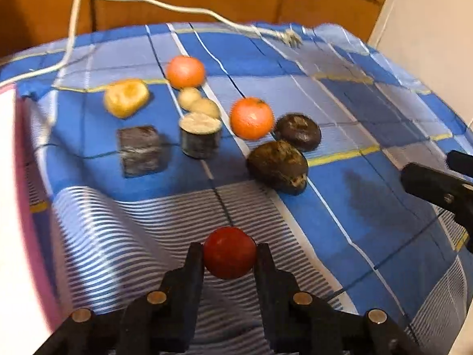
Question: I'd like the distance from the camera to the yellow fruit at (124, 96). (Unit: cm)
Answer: 19.5 centimetres

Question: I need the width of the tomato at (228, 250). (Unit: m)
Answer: 0.024 metres

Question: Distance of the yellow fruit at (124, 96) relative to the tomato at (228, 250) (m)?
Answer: 0.165 metres

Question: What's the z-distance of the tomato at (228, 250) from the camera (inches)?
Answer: 4.2 inches

